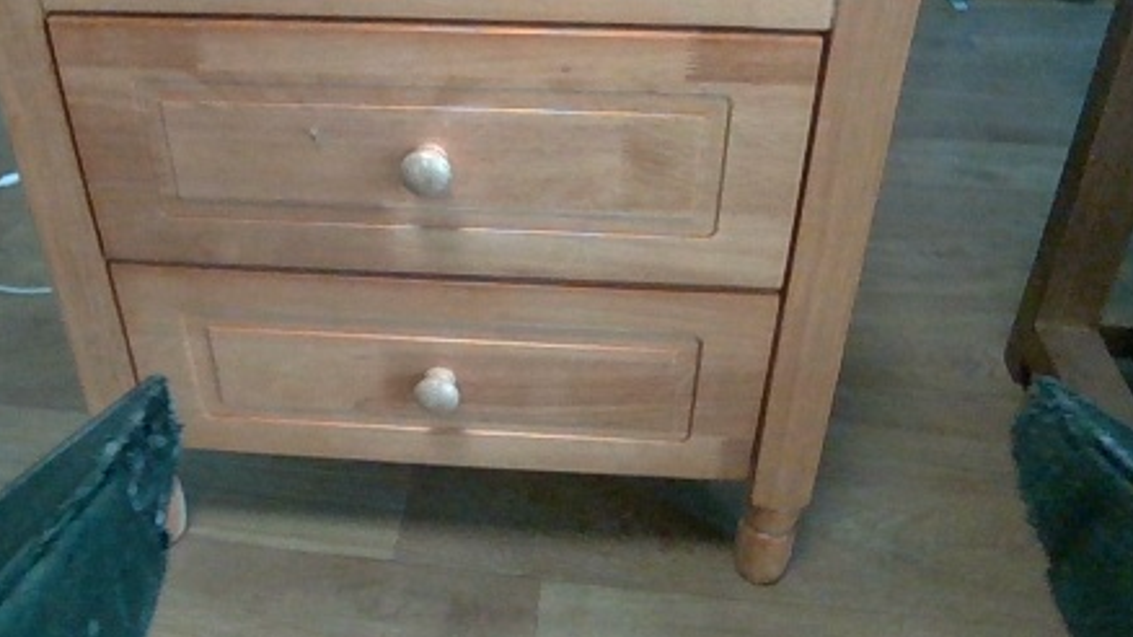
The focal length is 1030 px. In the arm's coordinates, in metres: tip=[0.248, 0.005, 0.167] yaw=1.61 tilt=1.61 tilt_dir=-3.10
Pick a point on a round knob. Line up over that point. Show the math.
Round knob: at (430, 172)
Where the gripper would land: below the picture
Error right in the picture: about -0.045 m
Error up in the picture: about 0.378 m
Picture right, in the arm's axes = (cos(yaw), sin(yaw)) = (cos(1.61), sin(1.61)) = (-0.039, 0.999)
Picture up, in the arm's axes = (-sin(yaw), cos(yaw)) = (-0.999, -0.039)
Move = error right * picture right + error up * picture up = -0.045 * (-0.039, 0.999) + 0.378 * (-0.999, -0.039) = (-0.376, -0.060) m
Goal = tip + move = (0.248, 0.005) + (-0.376, -0.060) = (-0.128, -0.055) m
Length of the move = sqrt((-0.376)^2 + (-0.060)^2) = 0.381 m
Already lined up (within 0.02 m)? 0.381 >= 0.02, so no
